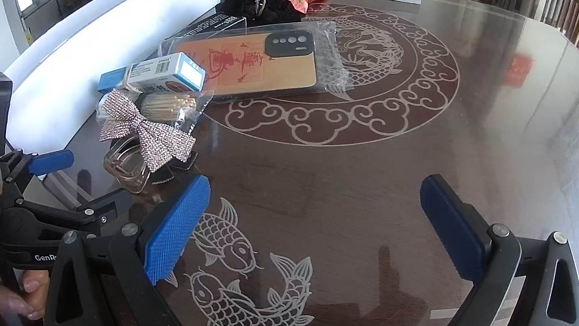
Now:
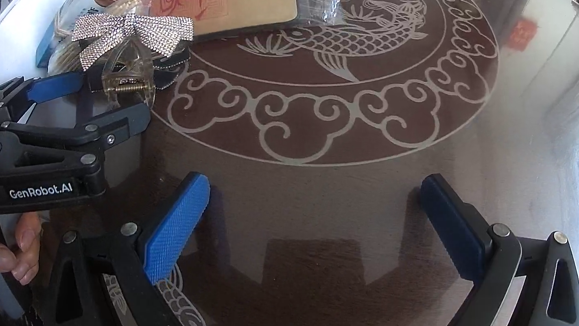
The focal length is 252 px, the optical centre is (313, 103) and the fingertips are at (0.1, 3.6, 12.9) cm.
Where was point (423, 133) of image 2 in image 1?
[397, 127]
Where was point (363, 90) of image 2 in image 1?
[356, 105]
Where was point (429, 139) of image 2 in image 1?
[401, 130]
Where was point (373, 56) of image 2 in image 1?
[363, 85]
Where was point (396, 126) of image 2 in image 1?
[378, 124]
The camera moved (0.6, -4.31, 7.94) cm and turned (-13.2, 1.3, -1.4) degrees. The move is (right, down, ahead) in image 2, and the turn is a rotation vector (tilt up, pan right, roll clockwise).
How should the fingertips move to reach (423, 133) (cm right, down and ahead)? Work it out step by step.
Same point in image 1: (397, 127)
Lens distortion: small
With the camera's turn undone = (397, 127) rotated by (13.2, -1.3, 1.4) degrees = (391, 71)
Disparity in y = 71 - 133 = -62 px
Pixels from centre = 71 - 103 = -32 px
Depth = (focal length * move down - pixels from centre * move ahead) / disparity = (252 * (-4.31) - (-32) * 7.94) / (-62) = (-1086.12 - (-254.08)) / (-62) = -832.04 / (-62) = 13.4 cm
Right of the camera ~ 6.4 cm
Down from the camera ~ 1.8 cm
Offset = (right, down, depth) - fingertips = (6.4, 1.8, 13.4) - (0.1, 3.6, 12.9) = (6.3, -1.8, 0.5) cm
Is that point where the fingertips would close? no
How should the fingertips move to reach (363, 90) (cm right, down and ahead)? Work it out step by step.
Same point in image 1: (356, 105)
Lens distortion: small
With the camera's turn undone = (356, 105) rotated by (13.2, -1.3, 1.4) degrees = (352, 47)
Disparity in y = 47 - 90 = -43 px
Pixels from centre = 47 - 103 = -56 px
Depth = (focal length * move down - pixels from centre * move ahead) / disparity = (252 * (-4.31) - (-56) * 7.94) / (-43) = (-1086.12 - (-444.64)) / (-43) = -641.48 / (-43) = 14.9 cm
Right of the camera = (x - centre x) * depth / focal length = (363 - 313) * 14.9 / 252 = 3.0 cm
Down from the camera = (y - centre y) * depth / focal length = (90 - 103) * 14.9 / 252 = -0.8 cm
Offset = (right, down, depth) - fingertips = (3.0, -0.8, 14.9) - (0.1, 3.6, 12.9) = (2.9, -4.4, 2.0) cm
Is that point where the fingertips would close? no
